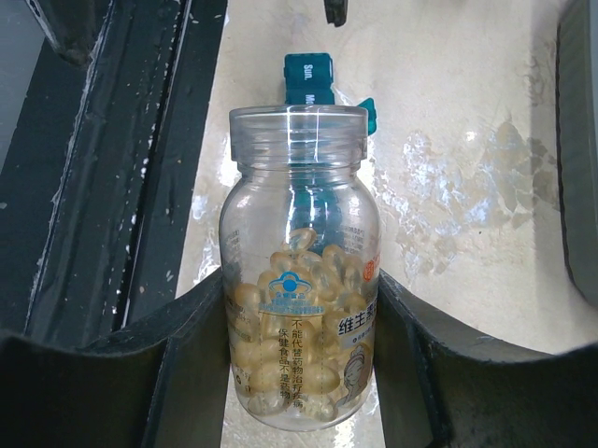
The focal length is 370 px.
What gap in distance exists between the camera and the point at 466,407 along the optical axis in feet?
0.195

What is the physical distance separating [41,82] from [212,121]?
0.486 feet

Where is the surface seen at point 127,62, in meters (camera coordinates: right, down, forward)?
(-0.158, -0.148, 0.321)

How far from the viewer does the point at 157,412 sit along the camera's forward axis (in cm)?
6.6

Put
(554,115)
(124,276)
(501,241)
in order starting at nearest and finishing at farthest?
(124,276) → (501,241) → (554,115)

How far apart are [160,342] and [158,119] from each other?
28.4 cm

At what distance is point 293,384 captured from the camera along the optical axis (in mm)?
108

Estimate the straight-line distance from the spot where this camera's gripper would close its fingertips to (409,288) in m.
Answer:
0.166

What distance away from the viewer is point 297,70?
301mm

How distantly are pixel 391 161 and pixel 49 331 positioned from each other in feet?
0.977

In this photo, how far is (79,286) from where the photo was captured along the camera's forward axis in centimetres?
27.6

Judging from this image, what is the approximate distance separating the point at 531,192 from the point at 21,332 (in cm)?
41.7

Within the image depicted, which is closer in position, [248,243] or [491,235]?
[248,243]

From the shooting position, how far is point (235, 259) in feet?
0.347

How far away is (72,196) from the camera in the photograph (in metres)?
0.291

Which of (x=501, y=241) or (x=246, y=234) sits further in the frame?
(x=501, y=241)

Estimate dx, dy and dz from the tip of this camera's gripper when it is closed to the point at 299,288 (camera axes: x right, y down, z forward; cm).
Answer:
(0.0, -0.2, -5.1)

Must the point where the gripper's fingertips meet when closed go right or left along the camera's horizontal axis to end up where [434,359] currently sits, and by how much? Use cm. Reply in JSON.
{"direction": "right", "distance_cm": 2.7}

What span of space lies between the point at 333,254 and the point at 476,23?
1.185ft

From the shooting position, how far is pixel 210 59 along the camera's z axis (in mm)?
332

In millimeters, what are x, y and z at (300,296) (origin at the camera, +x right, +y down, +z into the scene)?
(-2, 18, 99)

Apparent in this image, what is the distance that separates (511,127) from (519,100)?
0.030 metres

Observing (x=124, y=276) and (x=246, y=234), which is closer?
(x=246, y=234)

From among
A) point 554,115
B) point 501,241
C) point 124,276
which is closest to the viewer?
point 124,276

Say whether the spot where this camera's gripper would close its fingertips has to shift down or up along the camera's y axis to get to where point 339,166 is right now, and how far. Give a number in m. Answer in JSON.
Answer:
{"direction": "up", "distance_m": 0.034}

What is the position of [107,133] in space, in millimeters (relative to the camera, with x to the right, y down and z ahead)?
(-166, -80, 305)

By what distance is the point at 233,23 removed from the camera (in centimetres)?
34.0
